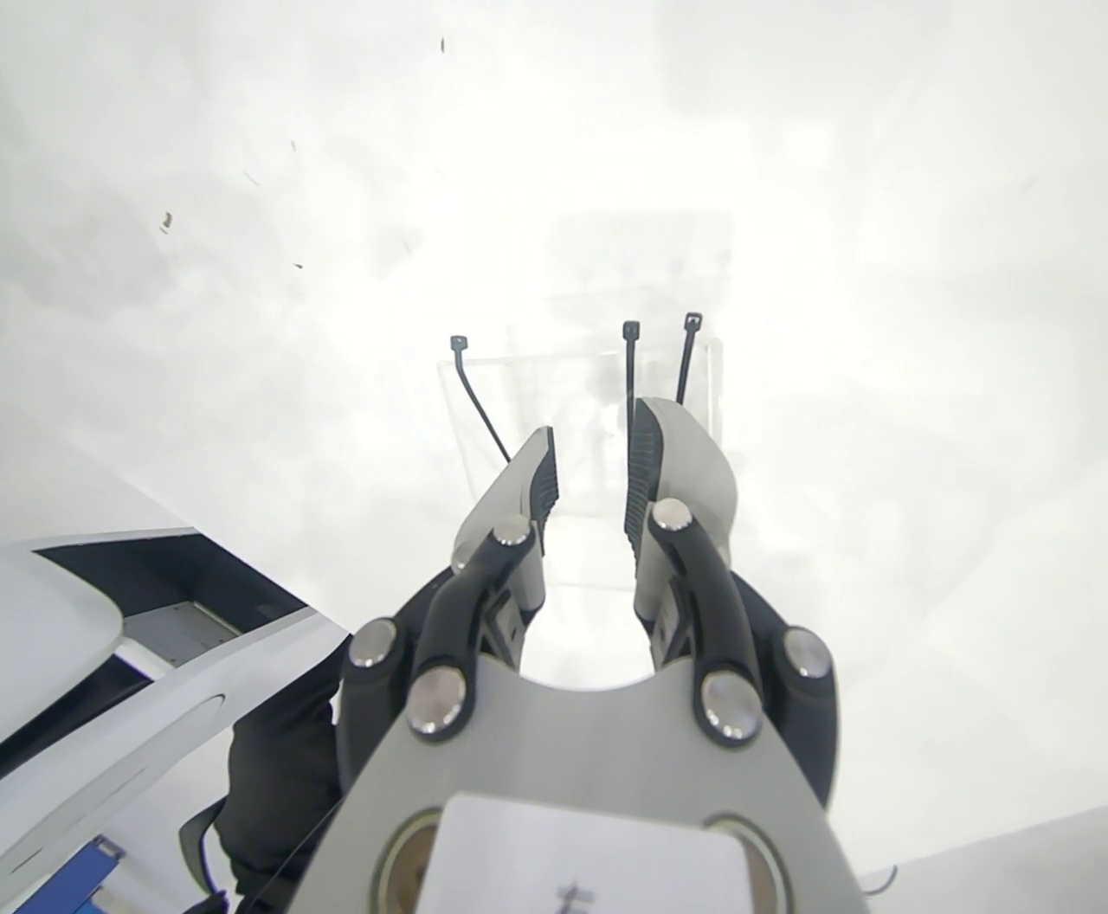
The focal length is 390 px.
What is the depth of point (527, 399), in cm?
17.3
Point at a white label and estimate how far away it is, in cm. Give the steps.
Position in the image: (502, 855)
Endpoints: (432, 853), (744, 853)
Span in pixels = 744 - 432 = 312 px
Physical span ≈ 3.6 cm
Distance = focal length · physical span / span in pixels = 390 · 3.6 / 312 = 4.5 cm
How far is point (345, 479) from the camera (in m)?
0.22
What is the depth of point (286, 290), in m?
0.18
